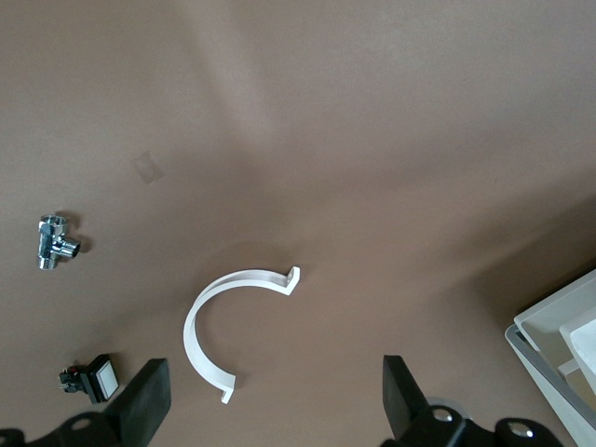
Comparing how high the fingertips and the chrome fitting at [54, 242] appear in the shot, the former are lower.
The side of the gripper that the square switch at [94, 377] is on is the left.
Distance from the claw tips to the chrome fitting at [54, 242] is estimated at 13.2 inches.
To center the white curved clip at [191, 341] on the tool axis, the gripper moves 4.8 inches left and 3.8 inches down.
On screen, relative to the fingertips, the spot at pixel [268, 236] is higher.
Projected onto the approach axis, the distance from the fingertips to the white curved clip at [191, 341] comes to 10.2 inches.
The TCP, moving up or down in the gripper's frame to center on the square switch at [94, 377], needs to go 5.3 inches down.
